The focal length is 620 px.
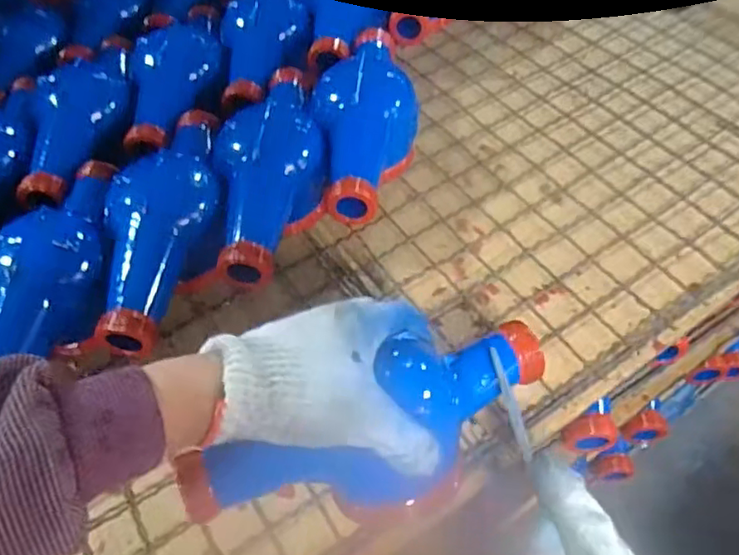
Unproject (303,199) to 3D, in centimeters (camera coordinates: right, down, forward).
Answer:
(-5.3, -6.2, 50.0)

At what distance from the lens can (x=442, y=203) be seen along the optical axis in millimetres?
552

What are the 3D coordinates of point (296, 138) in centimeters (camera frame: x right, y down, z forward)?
(-5.9, -11.4, 50.9)

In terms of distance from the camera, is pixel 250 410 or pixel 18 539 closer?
pixel 18 539

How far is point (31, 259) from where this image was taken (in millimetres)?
434

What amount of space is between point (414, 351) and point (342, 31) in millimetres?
383

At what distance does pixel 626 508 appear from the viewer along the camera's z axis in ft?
2.27

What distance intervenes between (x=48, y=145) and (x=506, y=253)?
392mm

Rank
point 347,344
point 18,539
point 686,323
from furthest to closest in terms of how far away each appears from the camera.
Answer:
1. point 686,323
2. point 347,344
3. point 18,539

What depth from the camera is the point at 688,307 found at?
465 mm

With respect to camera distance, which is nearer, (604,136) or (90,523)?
(90,523)

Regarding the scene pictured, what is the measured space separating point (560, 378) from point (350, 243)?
20.4 cm

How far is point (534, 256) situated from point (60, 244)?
36.2 cm

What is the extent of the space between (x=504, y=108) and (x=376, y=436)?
1.372ft

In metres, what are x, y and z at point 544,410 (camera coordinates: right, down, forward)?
(0.121, 0.092, 0.432)

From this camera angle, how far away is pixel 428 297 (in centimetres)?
49.6

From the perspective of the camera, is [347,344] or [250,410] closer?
[250,410]

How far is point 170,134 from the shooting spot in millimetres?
542

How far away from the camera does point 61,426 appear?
0.25 metres

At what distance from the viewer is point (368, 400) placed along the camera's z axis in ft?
1.01

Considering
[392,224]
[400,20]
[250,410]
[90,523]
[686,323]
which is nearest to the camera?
[250,410]

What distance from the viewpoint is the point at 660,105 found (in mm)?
598
